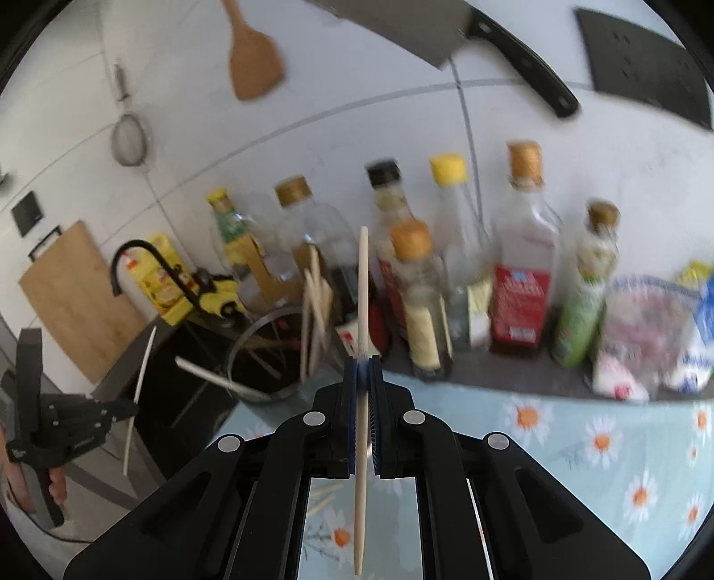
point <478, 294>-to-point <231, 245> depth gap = 16 centimetres.
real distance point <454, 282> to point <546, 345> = 18 centimetres.
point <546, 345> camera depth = 30 centimetres.
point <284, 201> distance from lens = 26 centimetres.
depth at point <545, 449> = 21 centimetres.
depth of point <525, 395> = 27 centimetres.
